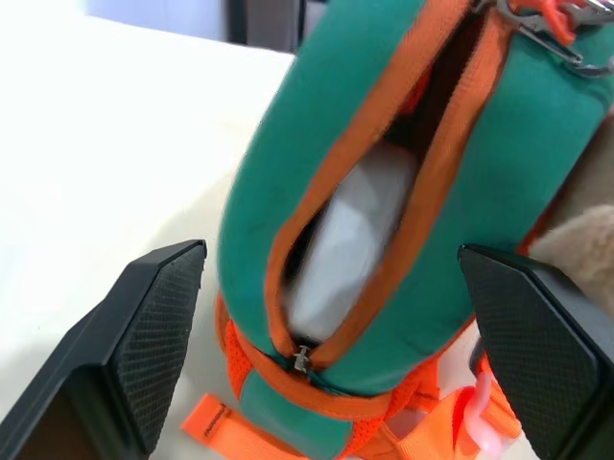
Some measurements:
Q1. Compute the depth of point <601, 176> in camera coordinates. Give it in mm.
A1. 86 millimeters

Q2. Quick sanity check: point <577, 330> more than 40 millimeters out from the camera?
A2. yes

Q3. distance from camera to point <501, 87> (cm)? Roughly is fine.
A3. 8 centimeters

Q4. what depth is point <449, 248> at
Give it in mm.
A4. 95 millimeters

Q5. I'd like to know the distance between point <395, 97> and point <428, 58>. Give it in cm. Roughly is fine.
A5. 1 centimeter

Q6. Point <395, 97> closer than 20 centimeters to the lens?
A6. yes

